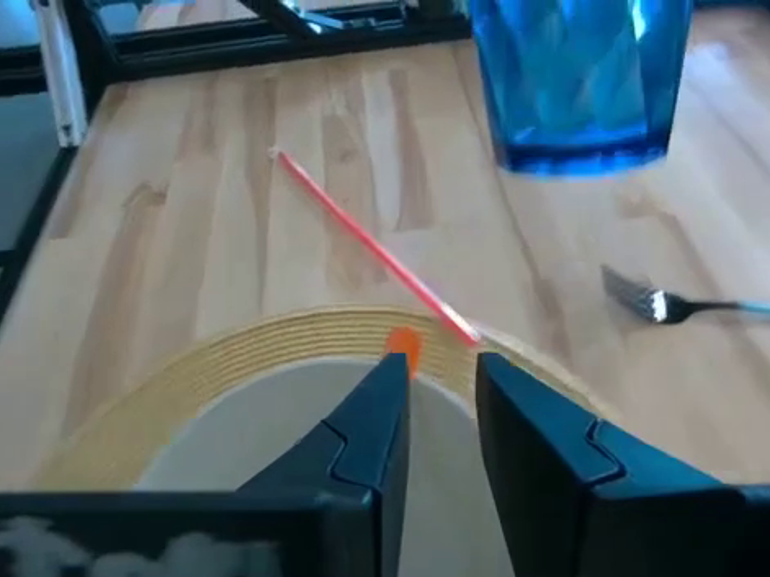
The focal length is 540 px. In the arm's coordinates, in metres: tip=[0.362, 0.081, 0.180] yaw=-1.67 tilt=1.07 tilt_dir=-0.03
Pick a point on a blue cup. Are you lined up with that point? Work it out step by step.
Blue cup: pixel (581, 58)
Spot straight below the gripper: (469, 568)
Gap right in the image: about 0.048 m
Gap up in the image: about 0.114 m
Image right, in the arm's axes = (cos(yaw), sin(yaw)) = (cos(-1.67), sin(-1.67)) = (-0.099, -0.995)
Image up, in the arm's axes = (-sin(yaw), cos(yaw)) = (0.995, -0.099)
Move = gap right * image right + gap up * image up = 0.048 * (-0.099, -0.995) + 0.114 * (0.995, -0.099) = (0.109, -0.059) m
New position = tip + move = (0.362, 0.081) + (0.109, -0.059) = (0.471, 0.022) m
Distance to move = sqrt(0.109^2 + (-0.059)^2) = 0.124 m
Lined up (within 0.02 m)? 0.124 >= 0.02, so no
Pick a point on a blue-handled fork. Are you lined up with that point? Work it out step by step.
Blue-handled fork: pixel (661, 308)
Spot straight below the gripper: (469, 568)
Gap right in the image: about 0.133 m
Gap up in the image: about 0.156 m
Image right, in the arm's axes = (cos(yaw), sin(yaw)) = (cos(-1.67), sin(-1.67)) = (-0.099, -0.995)
Image up, in the arm's axes = (-sin(yaw), cos(yaw)) = (0.995, -0.099)
Move = gap right * image right + gap up * image up = 0.133 * (-0.099, -0.995) + 0.156 * (0.995, -0.099) = (0.142, -0.148) m
New position = tip + move = (0.362, 0.081) + (0.142, -0.148) = (0.504, -0.067) m
Distance to move = sqrt(0.142^2 + (-0.148)^2) = 0.205 m
Lined up (within 0.02 m)? 0.205 >= 0.02, so no
